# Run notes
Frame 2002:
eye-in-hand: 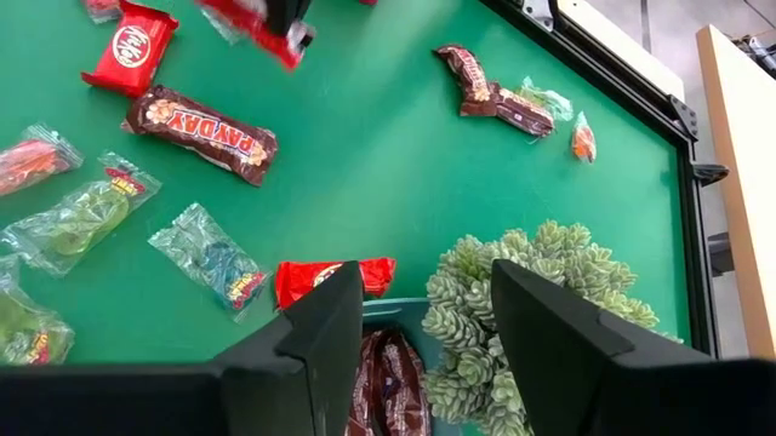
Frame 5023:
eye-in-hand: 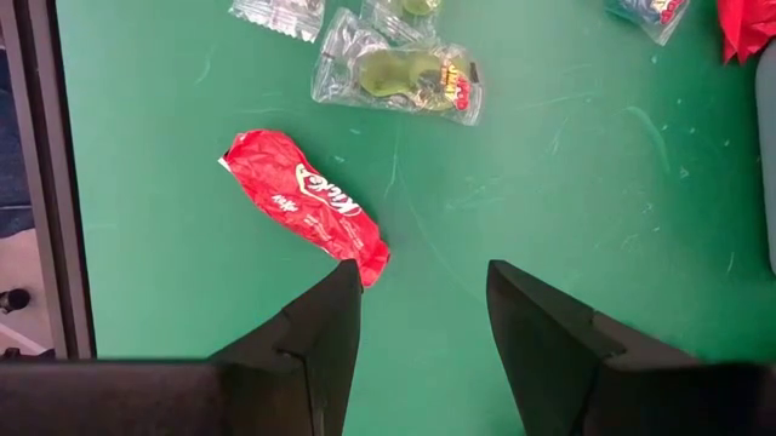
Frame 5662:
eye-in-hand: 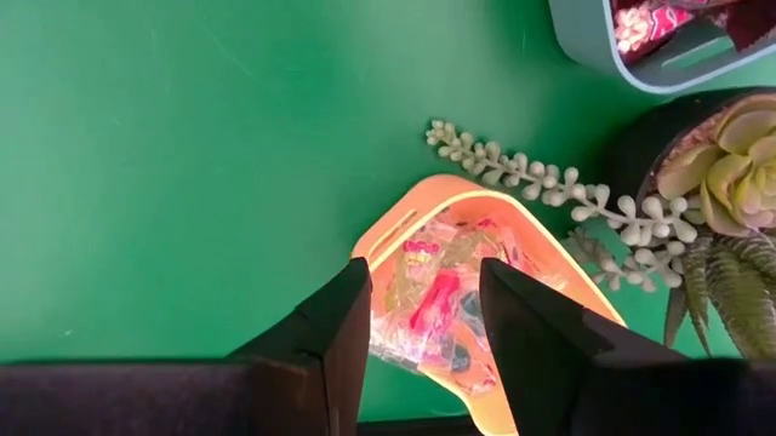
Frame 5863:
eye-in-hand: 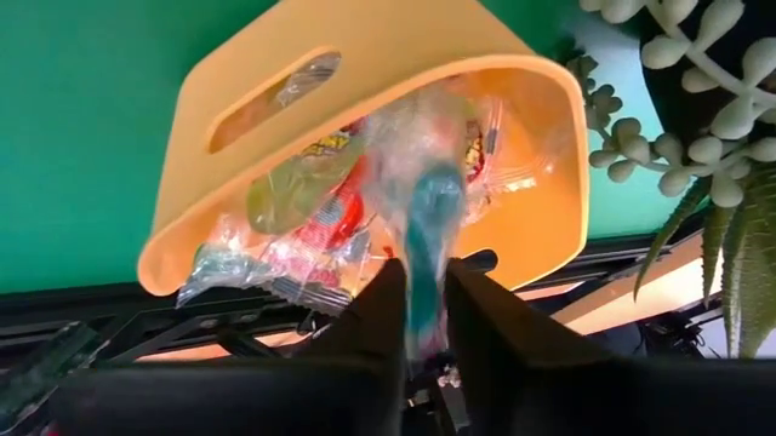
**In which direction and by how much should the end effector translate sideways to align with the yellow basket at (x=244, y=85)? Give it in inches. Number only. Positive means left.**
+1.6

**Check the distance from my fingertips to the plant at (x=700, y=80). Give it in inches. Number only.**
3.6

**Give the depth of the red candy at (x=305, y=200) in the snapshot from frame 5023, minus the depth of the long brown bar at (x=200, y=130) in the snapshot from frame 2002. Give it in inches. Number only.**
-3.8

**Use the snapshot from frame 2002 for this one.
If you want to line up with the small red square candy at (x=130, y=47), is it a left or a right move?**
left

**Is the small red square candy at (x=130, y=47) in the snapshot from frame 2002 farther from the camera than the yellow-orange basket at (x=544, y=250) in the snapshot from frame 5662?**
Yep.

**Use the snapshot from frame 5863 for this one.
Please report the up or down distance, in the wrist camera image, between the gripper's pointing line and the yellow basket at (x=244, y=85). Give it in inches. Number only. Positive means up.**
+2.1

